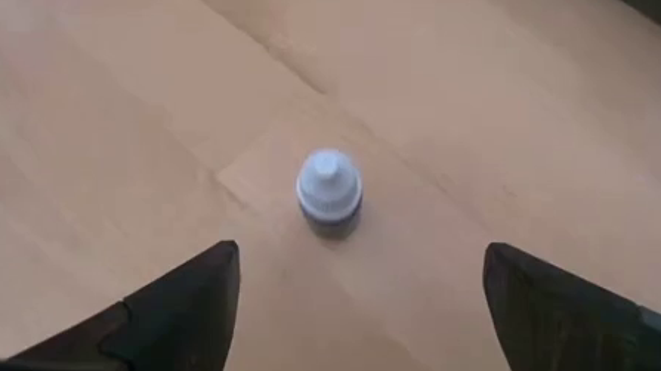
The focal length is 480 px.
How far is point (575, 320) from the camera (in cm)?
7.6
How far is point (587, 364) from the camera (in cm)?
7.4
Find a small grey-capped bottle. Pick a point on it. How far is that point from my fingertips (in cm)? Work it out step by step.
Where the fingertips would meet: pixel (362, 281), depth ≈ 10.9 cm
Small grey-capped bottle: pixel (327, 181), depth ≈ 12.5 cm
Forward = object depth - fingertip depth = 12.5 - 10.9 = 1.6 cm
Right of the fingertips ≈ -0.7 cm
Down from the fingertips ≈ -2.3 cm
Total distance = √(forward² + right² + down²) = √(1.6² + (-0.7)² + (-2.3)²) = 2.9 cm
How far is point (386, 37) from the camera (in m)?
0.180
